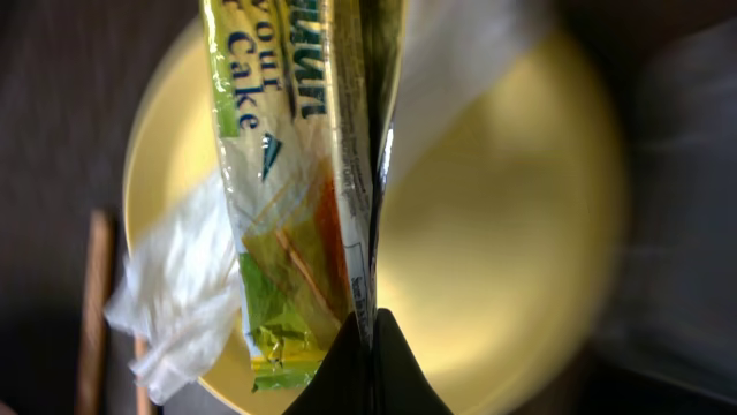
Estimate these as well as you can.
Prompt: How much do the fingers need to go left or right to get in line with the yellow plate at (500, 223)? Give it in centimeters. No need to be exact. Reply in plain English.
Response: I need to move sideways to line up with the yellow plate at (500, 223), and the move is 6 centimeters to the right.

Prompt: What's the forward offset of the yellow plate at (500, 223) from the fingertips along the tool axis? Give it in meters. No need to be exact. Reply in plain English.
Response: Ignoring sideways offset, the yellow plate at (500, 223) is ahead of the fingertips along the gripper's axis by 0.07 meters.

